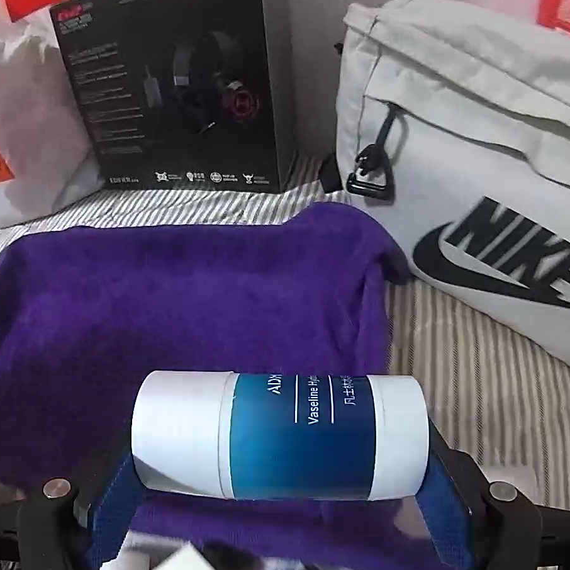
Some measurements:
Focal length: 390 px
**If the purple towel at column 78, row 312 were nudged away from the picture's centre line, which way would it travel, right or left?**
left

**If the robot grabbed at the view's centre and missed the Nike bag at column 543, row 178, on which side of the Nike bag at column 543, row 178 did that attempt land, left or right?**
left

